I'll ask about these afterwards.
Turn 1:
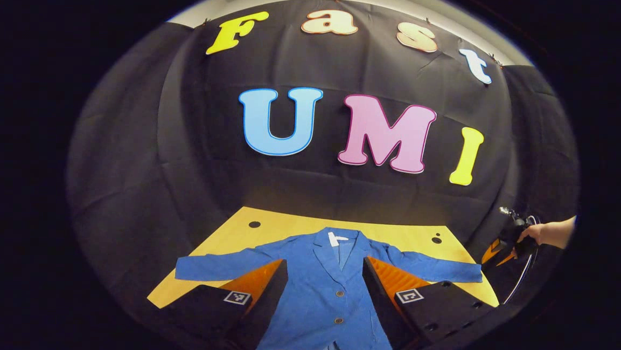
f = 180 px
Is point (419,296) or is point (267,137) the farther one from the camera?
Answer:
point (267,137)
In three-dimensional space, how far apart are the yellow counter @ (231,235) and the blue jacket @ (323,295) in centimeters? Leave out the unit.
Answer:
43.1
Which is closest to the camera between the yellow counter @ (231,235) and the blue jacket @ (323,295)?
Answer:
blue jacket
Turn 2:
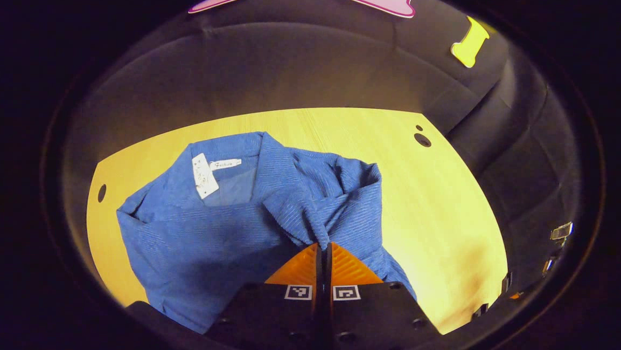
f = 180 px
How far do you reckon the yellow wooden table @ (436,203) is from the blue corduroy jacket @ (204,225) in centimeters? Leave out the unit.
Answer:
40.3
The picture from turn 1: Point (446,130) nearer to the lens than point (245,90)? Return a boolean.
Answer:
true
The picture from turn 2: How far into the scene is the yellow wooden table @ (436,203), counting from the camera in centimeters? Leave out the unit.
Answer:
28.0
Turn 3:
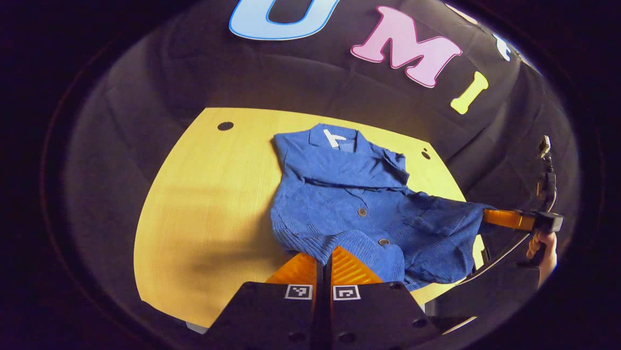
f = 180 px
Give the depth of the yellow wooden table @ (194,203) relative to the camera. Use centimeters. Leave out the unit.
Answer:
31.7
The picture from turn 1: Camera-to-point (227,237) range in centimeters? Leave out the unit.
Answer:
58.1
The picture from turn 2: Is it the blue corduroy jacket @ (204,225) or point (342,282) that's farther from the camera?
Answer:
blue corduroy jacket @ (204,225)
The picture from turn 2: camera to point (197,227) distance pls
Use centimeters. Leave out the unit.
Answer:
17.6
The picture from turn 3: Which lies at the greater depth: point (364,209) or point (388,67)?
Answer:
point (388,67)
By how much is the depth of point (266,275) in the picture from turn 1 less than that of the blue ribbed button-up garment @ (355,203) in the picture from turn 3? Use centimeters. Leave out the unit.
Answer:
26.4
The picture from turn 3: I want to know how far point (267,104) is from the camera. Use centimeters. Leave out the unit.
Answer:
56.7
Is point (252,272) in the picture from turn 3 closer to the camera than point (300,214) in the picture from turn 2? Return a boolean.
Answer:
false
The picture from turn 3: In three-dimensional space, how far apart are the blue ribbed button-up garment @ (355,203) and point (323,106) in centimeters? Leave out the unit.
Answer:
42.4
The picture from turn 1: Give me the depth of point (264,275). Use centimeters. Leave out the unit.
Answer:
10.4
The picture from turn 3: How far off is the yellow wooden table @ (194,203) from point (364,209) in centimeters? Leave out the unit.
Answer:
38.4
